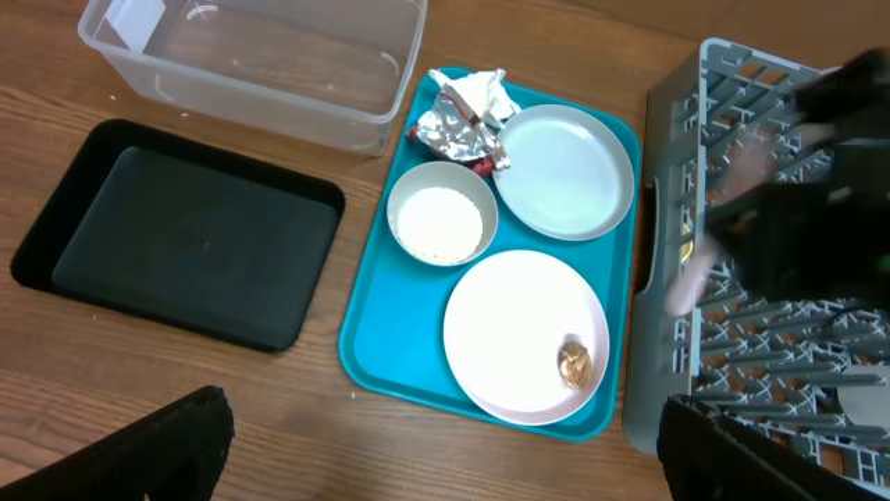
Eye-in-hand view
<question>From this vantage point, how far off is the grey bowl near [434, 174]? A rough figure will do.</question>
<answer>0.51 metres</answer>
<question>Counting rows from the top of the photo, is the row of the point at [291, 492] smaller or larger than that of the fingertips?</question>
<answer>larger</answer>
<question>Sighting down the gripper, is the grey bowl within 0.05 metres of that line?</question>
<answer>no</answer>
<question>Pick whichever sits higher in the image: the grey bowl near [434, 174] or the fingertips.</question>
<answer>the grey bowl near [434, 174]</answer>
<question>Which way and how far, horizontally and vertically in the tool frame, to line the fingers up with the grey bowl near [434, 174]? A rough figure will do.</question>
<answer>0.01 metres to the left, 0.08 metres down</answer>
